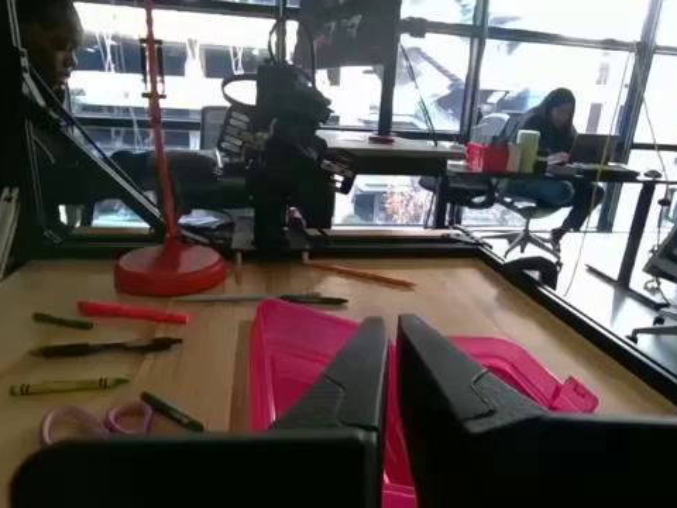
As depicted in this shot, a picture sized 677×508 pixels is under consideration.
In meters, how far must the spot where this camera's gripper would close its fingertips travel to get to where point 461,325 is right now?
0.47

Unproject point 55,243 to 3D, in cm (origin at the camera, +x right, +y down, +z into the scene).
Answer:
(-42.9, -1.6, 69.3)

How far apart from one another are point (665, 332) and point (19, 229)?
265.8 cm

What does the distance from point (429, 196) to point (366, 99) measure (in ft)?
2.65

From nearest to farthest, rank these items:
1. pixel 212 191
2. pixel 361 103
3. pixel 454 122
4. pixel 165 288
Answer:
1. pixel 165 288
2. pixel 212 191
3. pixel 361 103
4. pixel 454 122

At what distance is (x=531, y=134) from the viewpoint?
2367 mm

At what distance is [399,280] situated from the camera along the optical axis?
0.68 meters

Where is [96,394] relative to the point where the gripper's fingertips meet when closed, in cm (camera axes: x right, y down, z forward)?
(-21.9, 10.1, 28.1)

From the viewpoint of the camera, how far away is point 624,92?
136.50 inches

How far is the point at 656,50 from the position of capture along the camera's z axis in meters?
3.41

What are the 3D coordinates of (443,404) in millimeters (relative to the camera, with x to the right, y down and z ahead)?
(15, 21, 64)

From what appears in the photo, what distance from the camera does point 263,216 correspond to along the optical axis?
2.398 ft

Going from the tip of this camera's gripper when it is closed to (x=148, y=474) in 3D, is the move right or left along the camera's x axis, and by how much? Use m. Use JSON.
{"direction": "left", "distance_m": 0.027}

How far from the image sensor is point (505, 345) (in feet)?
1.54

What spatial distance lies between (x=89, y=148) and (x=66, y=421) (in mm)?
465

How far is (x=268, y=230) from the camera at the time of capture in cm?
73.5

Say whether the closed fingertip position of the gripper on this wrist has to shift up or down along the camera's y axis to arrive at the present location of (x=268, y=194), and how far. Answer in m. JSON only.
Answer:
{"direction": "up", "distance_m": 0.113}

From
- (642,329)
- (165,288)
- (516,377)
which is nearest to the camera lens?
(516,377)

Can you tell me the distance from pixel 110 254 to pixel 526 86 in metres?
3.49

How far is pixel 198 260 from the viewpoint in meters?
0.64

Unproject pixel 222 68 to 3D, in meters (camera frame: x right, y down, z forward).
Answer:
(-0.796, -1.269, 3.136)

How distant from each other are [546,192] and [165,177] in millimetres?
2348

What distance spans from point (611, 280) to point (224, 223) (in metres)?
2.95

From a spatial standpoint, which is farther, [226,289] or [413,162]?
[413,162]

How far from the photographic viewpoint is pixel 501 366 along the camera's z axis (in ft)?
1.50

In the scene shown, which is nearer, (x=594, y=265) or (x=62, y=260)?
(x=62, y=260)

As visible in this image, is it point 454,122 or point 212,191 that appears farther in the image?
point 454,122
